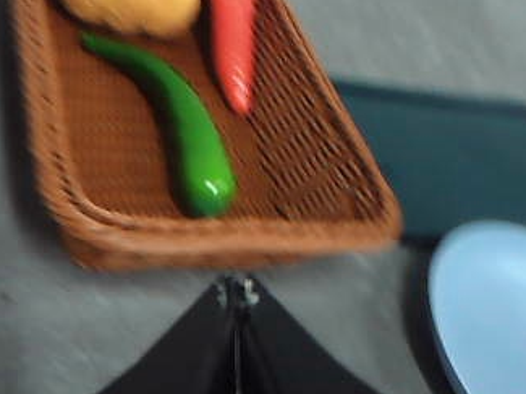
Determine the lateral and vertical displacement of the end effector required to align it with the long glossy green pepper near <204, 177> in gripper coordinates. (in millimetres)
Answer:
Move 17 mm to the left and 78 mm down.
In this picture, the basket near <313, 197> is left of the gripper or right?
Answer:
Going by the photo, right.
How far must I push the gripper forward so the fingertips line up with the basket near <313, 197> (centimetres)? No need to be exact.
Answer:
The basket near <313, 197>: 28 cm.
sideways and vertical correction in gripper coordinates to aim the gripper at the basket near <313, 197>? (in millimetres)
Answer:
To line the gripper up with the basket near <313, 197> in its own frame, it should move 45 mm to the right and 105 mm down.
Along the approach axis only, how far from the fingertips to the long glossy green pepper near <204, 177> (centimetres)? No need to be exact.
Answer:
The long glossy green pepper near <204, 177>: 25 cm.
